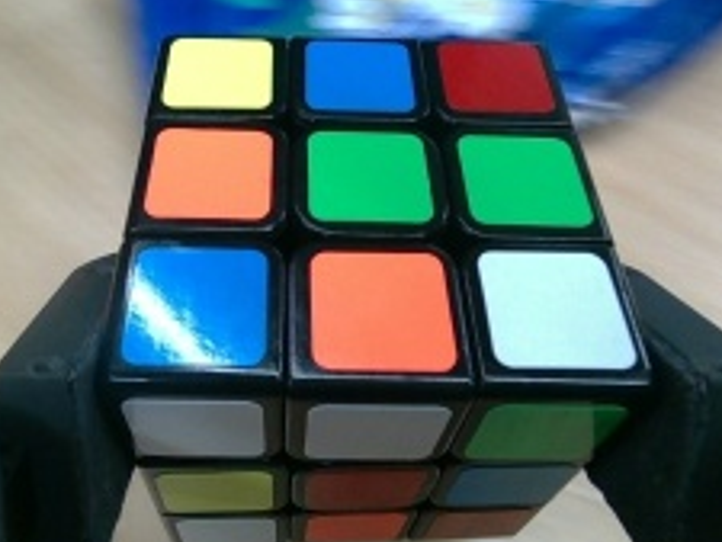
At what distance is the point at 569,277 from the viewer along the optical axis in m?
0.072

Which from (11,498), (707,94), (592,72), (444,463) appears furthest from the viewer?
(707,94)

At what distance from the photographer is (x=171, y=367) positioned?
6.2cm

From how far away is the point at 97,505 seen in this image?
0.212 feet

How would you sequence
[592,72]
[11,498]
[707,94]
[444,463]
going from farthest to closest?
[707,94]
[592,72]
[444,463]
[11,498]

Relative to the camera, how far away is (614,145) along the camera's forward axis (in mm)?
205

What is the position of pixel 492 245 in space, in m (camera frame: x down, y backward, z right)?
(-0.003, -0.073, 0.013)

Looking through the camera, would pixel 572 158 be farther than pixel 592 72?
No

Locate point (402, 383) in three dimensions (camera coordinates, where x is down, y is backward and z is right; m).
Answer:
(0.010, -0.064, 0.004)

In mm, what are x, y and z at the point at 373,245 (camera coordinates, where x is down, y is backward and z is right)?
(-3, -71, 1)

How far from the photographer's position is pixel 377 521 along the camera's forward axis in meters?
0.093

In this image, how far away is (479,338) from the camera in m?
0.067

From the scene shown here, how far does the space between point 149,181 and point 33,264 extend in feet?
0.375

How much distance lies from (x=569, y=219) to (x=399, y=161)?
19 millimetres

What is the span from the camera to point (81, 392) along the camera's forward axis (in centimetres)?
6.1

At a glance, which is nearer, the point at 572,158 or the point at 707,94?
the point at 572,158

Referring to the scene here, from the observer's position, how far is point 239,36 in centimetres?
8.5

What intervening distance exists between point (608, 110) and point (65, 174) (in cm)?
15.4

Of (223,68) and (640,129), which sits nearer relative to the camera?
(223,68)

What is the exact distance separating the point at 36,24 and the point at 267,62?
182 mm

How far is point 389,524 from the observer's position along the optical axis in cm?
9.5

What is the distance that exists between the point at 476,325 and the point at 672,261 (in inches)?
5.20
